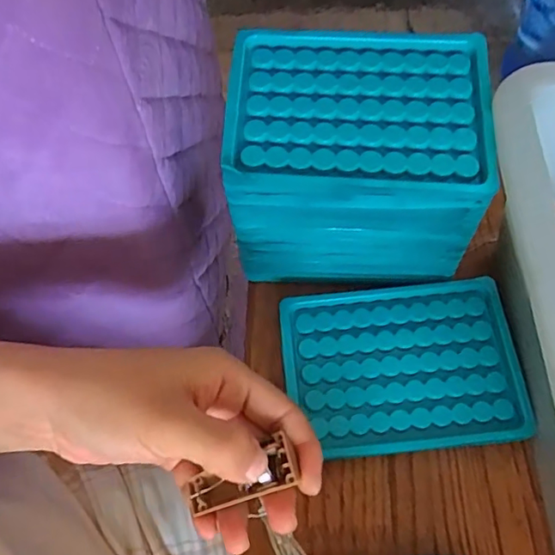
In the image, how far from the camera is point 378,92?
0.284 m

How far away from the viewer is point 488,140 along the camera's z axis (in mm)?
266

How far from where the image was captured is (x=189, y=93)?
33.4 centimetres

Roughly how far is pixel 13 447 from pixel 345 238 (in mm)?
195

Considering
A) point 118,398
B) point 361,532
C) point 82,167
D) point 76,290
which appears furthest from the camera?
point 76,290

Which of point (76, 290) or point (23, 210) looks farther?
point (76, 290)

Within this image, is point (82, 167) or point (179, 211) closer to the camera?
point (82, 167)

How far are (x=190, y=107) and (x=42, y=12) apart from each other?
0.141m

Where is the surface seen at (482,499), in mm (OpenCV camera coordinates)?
(112, 121, 304)

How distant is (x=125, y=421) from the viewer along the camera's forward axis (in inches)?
8.43

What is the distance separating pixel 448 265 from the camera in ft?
1.082

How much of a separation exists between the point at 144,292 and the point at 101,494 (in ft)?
0.406

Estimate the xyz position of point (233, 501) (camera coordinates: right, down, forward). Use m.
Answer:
(-0.018, 0.093, 0.231)

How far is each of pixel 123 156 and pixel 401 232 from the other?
0.485 feet

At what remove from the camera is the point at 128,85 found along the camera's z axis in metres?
0.246

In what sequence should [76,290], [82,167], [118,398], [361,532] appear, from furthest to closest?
[76,290] → [361,532] → [82,167] → [118,398]

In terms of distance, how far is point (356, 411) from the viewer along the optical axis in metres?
0.315

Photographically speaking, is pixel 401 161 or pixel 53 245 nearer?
pixel 401 161

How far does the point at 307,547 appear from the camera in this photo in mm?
301

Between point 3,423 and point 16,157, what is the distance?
119mm

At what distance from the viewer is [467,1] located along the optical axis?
3.895 feet

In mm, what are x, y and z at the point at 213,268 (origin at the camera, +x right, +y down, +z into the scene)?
(-50, -7, 433)

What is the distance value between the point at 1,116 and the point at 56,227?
0.071 meters
